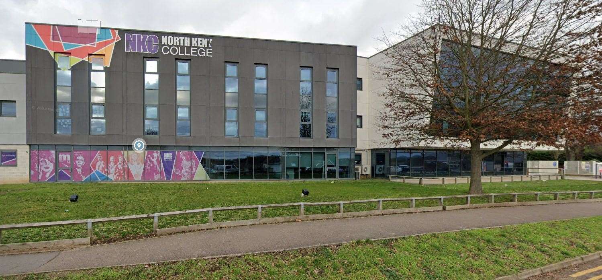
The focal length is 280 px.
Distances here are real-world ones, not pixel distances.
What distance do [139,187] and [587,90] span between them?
23.0m

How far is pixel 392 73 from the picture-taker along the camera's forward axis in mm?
16859

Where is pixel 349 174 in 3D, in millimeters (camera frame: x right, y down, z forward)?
(4309, 3055, 25062)

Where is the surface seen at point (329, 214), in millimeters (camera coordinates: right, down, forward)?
(959, 2492, 9586)

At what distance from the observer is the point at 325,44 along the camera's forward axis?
24.3 meters

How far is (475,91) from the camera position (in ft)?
43.3

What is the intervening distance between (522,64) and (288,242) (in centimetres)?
1292

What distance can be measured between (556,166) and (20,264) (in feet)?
149

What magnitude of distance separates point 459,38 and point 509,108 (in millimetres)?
4693

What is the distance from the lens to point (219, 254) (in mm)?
6258

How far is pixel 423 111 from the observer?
14383 millimetres

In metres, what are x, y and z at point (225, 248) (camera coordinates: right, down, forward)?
(-1.74, 2.52, 6.60)

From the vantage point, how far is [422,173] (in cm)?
2653

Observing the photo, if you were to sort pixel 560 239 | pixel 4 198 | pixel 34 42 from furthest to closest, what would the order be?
pixel 34 42 > pixel 4 198 > pixel 560 239

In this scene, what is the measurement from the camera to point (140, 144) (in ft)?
70.0

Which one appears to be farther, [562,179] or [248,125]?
[562,179]

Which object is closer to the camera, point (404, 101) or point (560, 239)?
point (560, 239)

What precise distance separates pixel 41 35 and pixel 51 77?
297 centimetres

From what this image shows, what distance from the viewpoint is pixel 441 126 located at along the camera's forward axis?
1482cm

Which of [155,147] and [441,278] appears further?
[155,147]

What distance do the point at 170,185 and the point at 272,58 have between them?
41.0ft

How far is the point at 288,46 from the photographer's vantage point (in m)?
23.7

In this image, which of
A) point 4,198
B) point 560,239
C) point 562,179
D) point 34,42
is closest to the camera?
point 560,239
